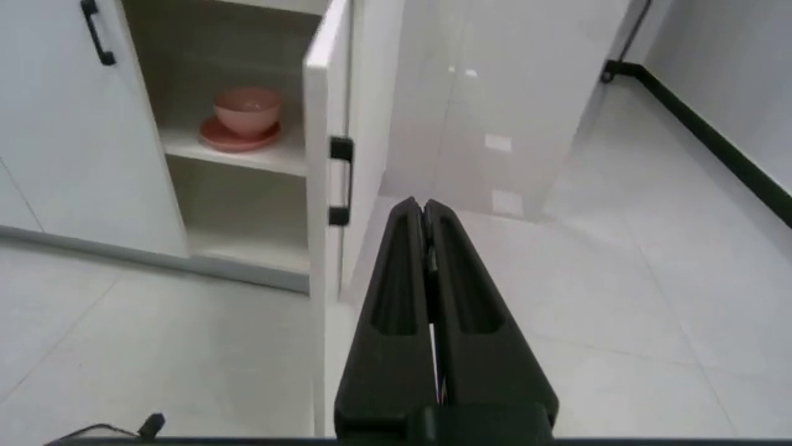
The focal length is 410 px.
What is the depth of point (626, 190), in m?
1.584
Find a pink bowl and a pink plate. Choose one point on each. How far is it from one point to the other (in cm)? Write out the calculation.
Pink bowl: pixel (254, 117), depth ≈ 81.4 cm
Pink plate: pixel (218, 136), depth ≈ 84.0 cm
Difference in the image plane ≈ 9.1 cm
Depth difference = 84.0 - 81.4 = 2.6 cm
Distance = √(difference in the image plane² + depth difference²) = √(9.1² + 2.6²) = 9.5 cm
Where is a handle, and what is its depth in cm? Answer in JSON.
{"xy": [342, 149], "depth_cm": 36.6}
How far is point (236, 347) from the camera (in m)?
0.926
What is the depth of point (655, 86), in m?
2.359
